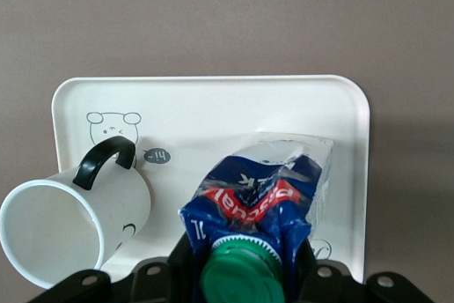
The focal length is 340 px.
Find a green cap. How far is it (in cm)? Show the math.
Pixel: (243, 291)
Opposite edges: (200, 284), (281, 284)
Size in the image = 281 − 200 = 81 px
Real size ≈ 3.0 cm
Distance = focal length × real size / size in the image = 340 × 3.0 / 81 = 12.6 cm
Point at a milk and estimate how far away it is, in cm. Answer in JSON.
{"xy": [256, 211], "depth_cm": 13.4}
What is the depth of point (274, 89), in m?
0.309
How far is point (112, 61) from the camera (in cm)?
33.2
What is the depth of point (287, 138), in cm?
30.7
